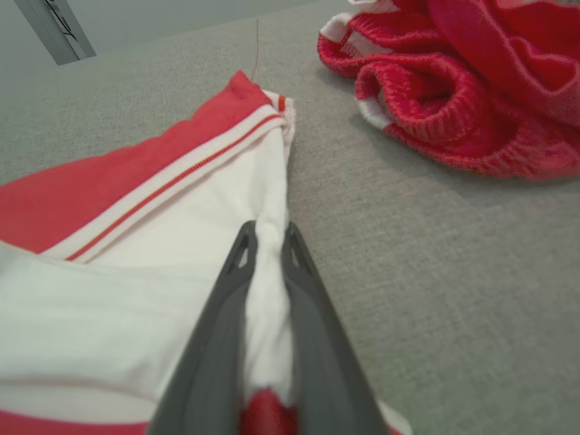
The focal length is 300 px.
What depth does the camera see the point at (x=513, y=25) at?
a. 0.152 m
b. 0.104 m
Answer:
b. 0.104 m
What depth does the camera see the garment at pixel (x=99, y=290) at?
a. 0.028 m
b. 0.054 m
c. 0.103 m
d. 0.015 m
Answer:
c. 0.103 m
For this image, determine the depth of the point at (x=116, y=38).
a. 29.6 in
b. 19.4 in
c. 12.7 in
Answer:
b. 19.4 in
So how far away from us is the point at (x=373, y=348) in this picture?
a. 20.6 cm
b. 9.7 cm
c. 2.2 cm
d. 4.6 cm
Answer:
b. 9.7 cm
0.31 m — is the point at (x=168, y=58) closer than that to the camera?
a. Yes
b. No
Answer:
a. Yes
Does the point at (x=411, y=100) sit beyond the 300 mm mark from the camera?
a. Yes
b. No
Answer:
b. No
